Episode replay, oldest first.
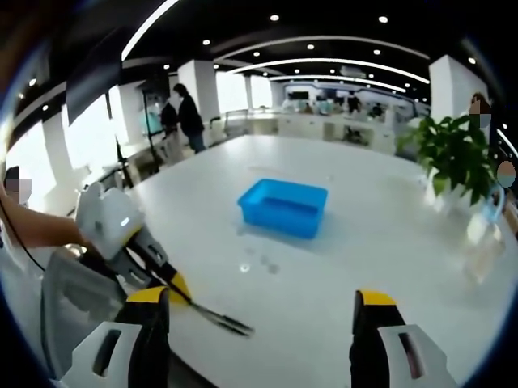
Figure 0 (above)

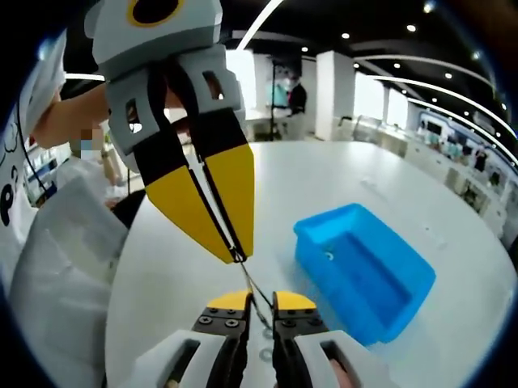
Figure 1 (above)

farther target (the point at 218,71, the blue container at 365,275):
the blue container at 365,275
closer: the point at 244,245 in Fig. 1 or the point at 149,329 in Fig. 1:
the point at 244,245 in Fig. 1
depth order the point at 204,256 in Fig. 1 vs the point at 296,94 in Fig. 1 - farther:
the point at 296,94 in Fig. 1
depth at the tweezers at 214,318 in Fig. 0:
20.6 cm
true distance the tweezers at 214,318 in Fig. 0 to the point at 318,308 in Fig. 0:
15.6 cm
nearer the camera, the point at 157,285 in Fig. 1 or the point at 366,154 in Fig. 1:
the point at 157,285 in Fig. 1
